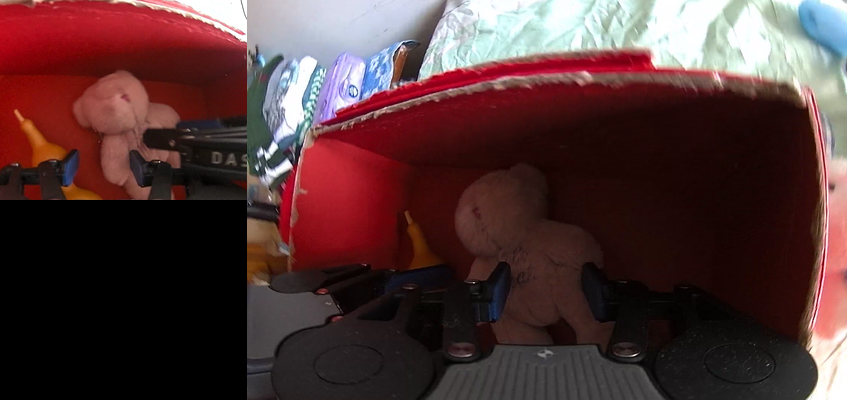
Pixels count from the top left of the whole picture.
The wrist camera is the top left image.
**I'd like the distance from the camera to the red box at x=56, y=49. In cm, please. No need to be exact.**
13cm

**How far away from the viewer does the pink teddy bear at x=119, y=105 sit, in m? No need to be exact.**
0.14m

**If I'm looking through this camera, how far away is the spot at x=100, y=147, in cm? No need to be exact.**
18cm

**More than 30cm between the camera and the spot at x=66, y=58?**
no

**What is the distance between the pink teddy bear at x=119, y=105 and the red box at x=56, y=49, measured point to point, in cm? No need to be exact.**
7cm

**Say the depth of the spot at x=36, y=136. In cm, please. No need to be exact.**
14cm

